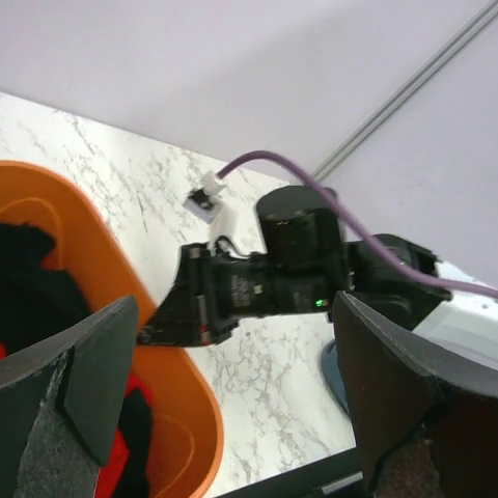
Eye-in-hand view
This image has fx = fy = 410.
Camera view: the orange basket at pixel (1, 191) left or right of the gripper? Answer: left
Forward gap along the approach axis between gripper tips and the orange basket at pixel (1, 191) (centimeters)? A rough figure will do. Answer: ~24 cm
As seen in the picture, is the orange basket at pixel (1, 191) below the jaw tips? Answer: no
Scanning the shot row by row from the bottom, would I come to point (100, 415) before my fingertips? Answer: yes
